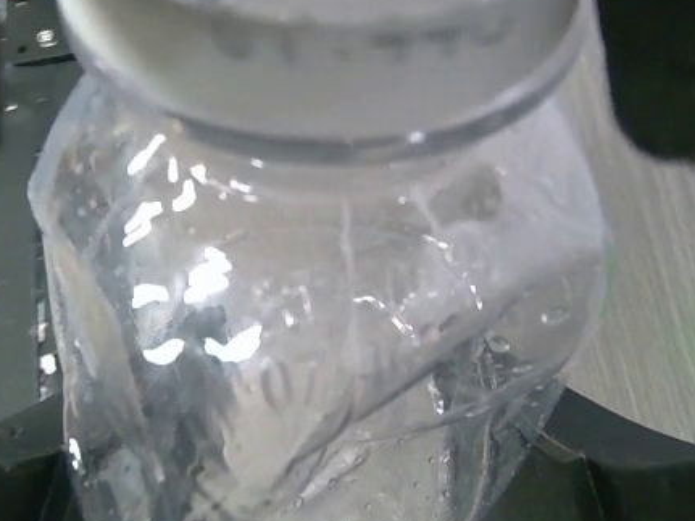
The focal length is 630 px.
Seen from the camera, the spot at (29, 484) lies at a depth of 5.9 centimeters.
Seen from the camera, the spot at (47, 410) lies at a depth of 8.6 centimeters.
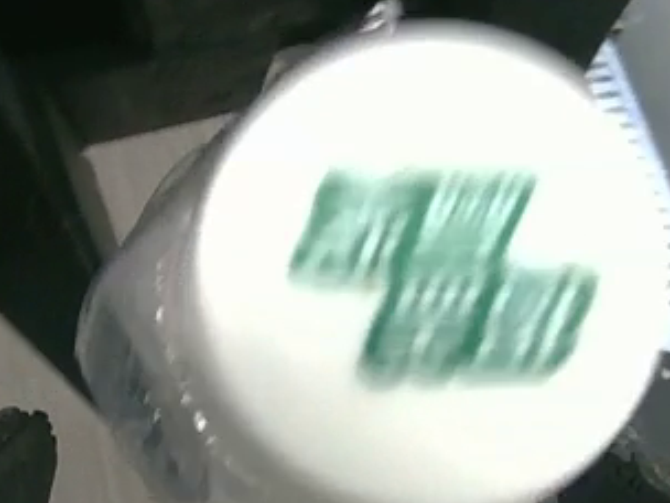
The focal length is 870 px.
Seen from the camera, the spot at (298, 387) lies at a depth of 5.0 centimeters.
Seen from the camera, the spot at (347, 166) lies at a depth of 5.1 centimeters.
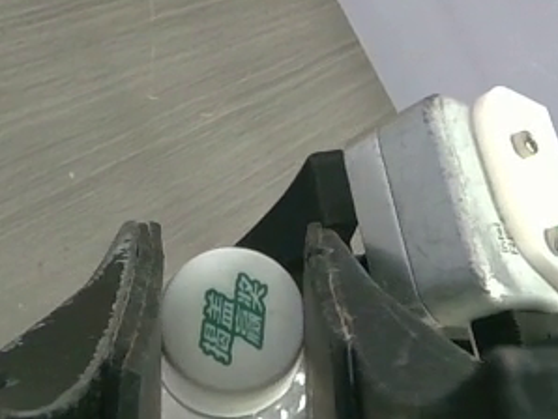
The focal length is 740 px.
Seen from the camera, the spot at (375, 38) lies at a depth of 74.2 centimeters.
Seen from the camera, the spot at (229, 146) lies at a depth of 56.6 centimeters.
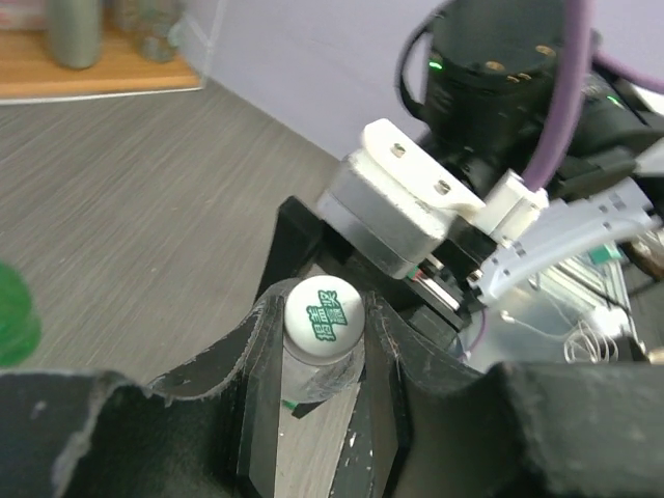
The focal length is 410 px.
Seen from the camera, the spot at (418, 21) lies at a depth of 57.8 centimeters.
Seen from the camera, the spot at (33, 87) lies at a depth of 51.8 centimeters.
